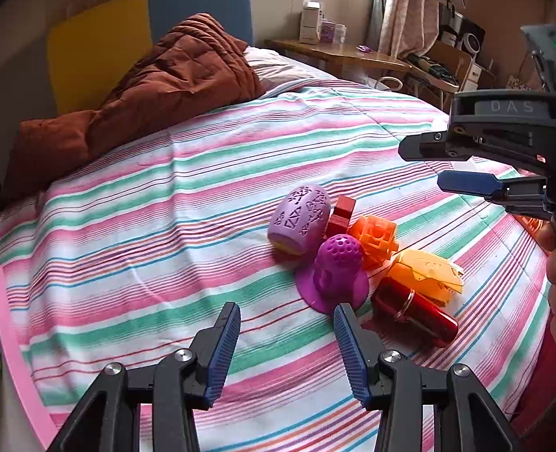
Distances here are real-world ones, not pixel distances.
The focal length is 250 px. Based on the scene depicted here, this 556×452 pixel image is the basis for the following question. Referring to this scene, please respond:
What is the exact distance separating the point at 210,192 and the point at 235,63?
0.308 m

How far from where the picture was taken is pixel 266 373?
133 mm

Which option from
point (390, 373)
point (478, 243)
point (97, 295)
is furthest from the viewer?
point (478, 243)

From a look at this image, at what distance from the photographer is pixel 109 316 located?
0.481ft

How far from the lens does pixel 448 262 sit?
0.539ft

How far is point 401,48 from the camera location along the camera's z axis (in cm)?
111.8

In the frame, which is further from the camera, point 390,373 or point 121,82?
point 121,82

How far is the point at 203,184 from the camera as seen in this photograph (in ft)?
0.814

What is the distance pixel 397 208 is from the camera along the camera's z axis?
0.240 m

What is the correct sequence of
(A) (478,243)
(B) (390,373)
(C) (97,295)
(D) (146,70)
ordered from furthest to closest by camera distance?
(D) (146,70), (A) (478,243), (C) (97,295), (B) (390,373)

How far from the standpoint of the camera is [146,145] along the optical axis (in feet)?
0.985

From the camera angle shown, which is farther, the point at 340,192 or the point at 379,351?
the point at 340,192

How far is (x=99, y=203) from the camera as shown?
224 millimetres

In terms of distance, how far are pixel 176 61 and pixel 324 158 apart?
34.6 centimetres

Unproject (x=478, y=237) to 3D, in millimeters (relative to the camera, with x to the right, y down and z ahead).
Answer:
(234, 8, 217)

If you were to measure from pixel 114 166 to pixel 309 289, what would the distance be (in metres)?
0.290

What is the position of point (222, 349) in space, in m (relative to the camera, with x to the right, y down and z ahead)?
(-0.022, 0.046, 0.084)

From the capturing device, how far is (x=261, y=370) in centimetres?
13.4

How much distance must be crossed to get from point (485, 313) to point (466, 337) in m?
0.041

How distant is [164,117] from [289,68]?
13.66 inches

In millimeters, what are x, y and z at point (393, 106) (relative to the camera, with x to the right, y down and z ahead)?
(250, -268, 451)

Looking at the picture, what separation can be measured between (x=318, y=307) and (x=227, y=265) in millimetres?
76
